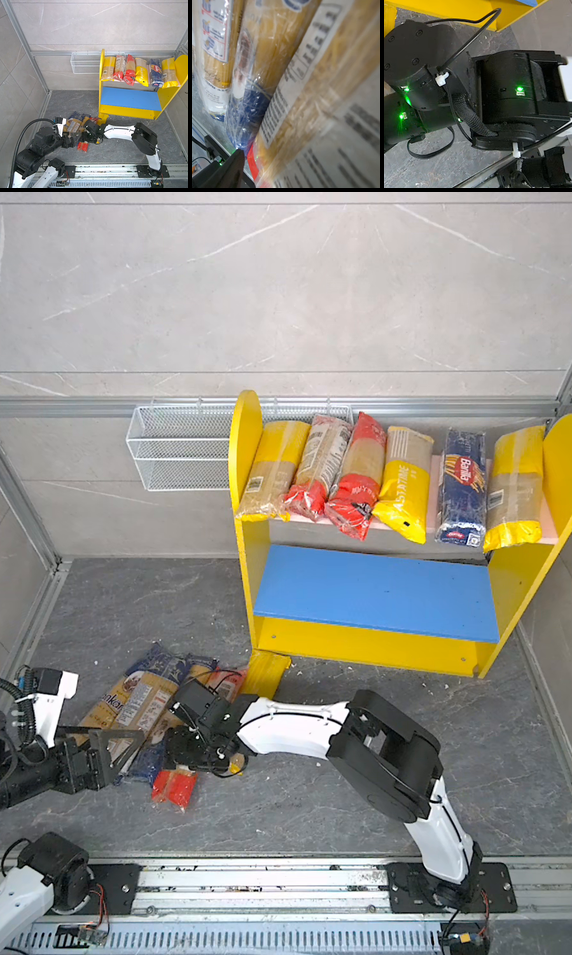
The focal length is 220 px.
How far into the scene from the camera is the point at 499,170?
56.5 centimetres

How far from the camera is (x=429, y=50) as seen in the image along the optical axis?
0.542 feet

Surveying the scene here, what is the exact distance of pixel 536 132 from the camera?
225 mm

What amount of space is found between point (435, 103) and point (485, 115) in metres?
0.053

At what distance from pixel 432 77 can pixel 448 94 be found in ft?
0.074

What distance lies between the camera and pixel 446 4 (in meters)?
0.602

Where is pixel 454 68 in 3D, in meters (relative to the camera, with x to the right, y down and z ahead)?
(-0.019, -0.019, 0.170)

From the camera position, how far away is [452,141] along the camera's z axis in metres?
0.463

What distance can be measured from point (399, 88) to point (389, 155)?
23.9cm

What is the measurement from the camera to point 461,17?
2.082 feet

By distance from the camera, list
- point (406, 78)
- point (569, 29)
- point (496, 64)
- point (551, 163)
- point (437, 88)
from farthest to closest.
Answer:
1. point (569, 29)
2. point (551, 163)
3. point (496, 64)
4. point (437, 88)
5. point (406, 78)

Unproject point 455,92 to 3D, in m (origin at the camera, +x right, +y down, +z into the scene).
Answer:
(-0.020, -0.002, 0.185)

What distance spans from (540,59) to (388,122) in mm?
166

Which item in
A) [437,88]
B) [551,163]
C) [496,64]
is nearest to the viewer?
[437,88]

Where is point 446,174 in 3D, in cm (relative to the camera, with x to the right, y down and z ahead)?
(-6.6, 15.1, 44.9)

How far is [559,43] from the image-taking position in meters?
0.854

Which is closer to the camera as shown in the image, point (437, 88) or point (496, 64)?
point (437, 88)

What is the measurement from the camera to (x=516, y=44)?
2.788ft

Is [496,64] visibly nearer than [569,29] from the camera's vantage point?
Yes

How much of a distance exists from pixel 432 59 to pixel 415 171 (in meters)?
0.295

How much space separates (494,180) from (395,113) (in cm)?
38.4

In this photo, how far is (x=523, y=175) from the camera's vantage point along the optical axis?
0.594m

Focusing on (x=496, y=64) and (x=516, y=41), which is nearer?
(x=496, y=64)
